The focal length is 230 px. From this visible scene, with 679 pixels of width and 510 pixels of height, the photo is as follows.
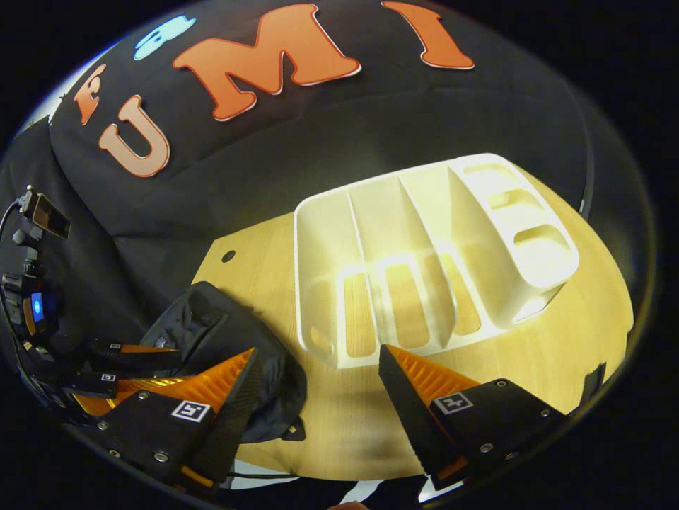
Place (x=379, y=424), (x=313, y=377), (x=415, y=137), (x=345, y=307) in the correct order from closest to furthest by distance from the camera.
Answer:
(x=379, y=424) < (x=313, y=377) < (x=345, y=307) < (x=415, y=137)

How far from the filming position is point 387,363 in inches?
5.15

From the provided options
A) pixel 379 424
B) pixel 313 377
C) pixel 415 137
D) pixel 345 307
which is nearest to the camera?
pixel 379 424

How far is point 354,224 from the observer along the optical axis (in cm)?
34.7

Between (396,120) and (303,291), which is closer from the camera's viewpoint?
(303,291)

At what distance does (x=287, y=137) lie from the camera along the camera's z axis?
459 millimetres

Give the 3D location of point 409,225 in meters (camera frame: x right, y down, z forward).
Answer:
(0.117, -0.055, 0.362)

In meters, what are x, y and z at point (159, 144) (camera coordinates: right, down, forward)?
(-0.481, -0.360, 0.409)

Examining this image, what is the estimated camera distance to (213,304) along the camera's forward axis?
40.8 cm

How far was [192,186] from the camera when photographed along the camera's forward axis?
0.557 meters

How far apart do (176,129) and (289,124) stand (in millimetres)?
306

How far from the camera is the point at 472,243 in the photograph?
304 millimetres

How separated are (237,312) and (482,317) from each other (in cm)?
41.8

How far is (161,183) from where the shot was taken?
52.3 centimetres

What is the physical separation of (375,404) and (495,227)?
11.36 inches

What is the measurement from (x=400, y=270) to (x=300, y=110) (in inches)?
16.88

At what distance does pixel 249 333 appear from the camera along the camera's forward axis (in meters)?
0.350

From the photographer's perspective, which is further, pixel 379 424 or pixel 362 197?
pixel 362 197

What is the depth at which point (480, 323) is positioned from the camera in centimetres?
27.2

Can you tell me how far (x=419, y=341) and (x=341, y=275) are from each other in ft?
0.656

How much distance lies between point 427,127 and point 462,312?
0.448m

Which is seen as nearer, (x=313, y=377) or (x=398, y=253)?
(x=313, y=377)

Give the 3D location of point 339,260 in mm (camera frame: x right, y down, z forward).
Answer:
(1, 11, 418)
